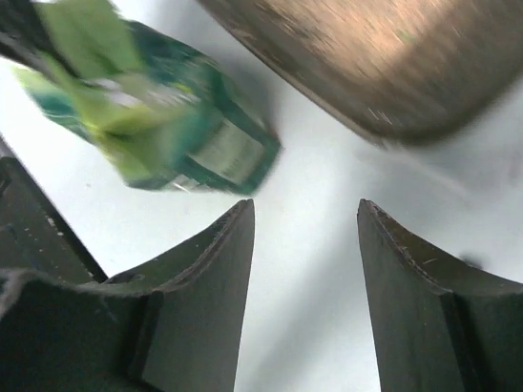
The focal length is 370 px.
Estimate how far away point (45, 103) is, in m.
0.31
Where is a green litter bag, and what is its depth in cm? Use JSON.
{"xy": [153, 101], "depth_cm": 24.9}
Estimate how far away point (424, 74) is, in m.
0.33
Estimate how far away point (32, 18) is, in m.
0.23
